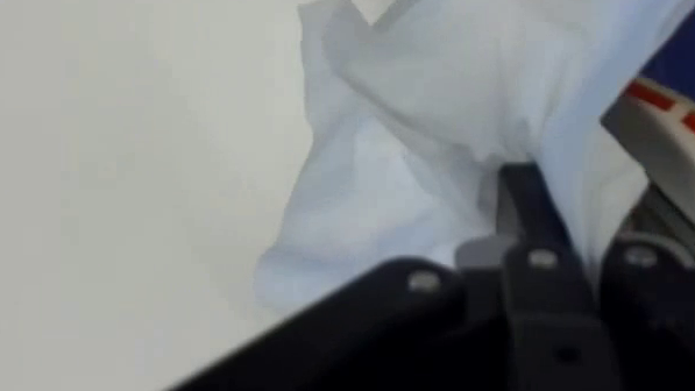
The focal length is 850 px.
What's the distance between the surface at (418, 85) and the surface at (75, 132)? A rough figure will do.
about 309 mm

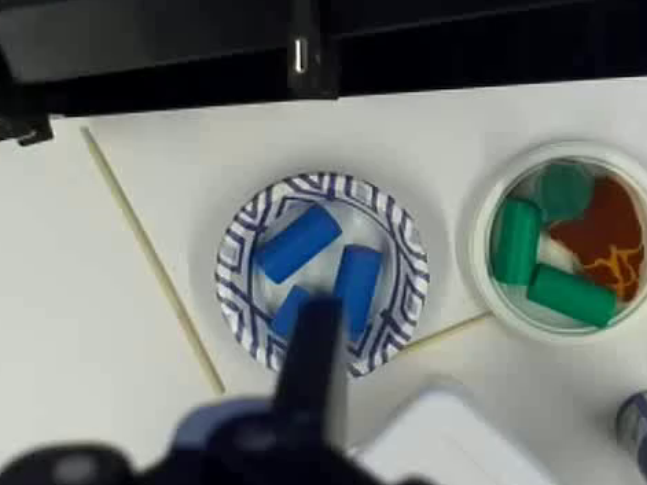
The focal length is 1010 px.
What's the distance between the surface at (291, 21) and the surface at (41, 173)? A rough figure will do.
about 272 mm

